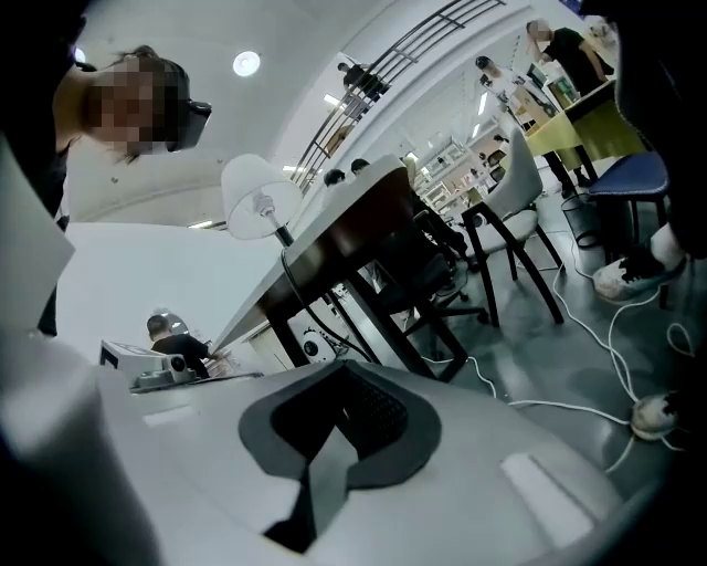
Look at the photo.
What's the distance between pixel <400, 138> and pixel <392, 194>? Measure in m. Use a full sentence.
The Euclidean distance from pixel <400, 138> to pixel <392, 194> measures 3.88 m.
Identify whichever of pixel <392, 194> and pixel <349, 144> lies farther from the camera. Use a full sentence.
Seen from the camera, of pixel <392, 194> and pixel <349, 144> the further one is pixel <349, 144>.
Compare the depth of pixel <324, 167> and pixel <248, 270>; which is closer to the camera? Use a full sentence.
Between pixel <324, 167> and pixel <248, 270>, the lens is nearest to pixel <248, 270>.
